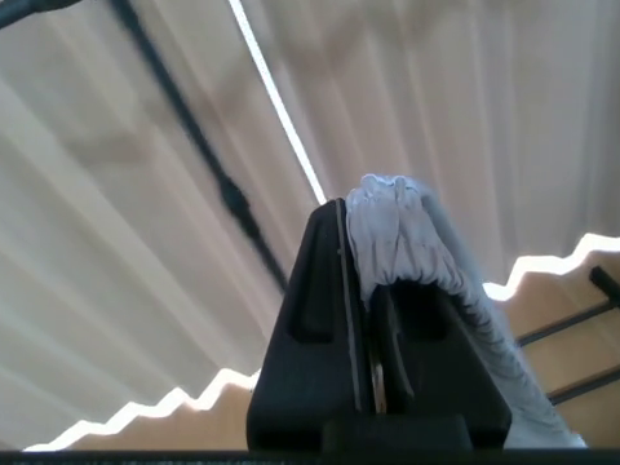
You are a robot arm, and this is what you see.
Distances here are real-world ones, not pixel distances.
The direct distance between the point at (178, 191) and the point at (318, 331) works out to 0.835 m.
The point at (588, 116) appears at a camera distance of 0.926 m.
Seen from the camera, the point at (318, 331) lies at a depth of 0.090 m.
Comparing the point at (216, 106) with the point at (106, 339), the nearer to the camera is the point at (216, 106).
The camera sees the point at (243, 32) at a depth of 0.690 m.
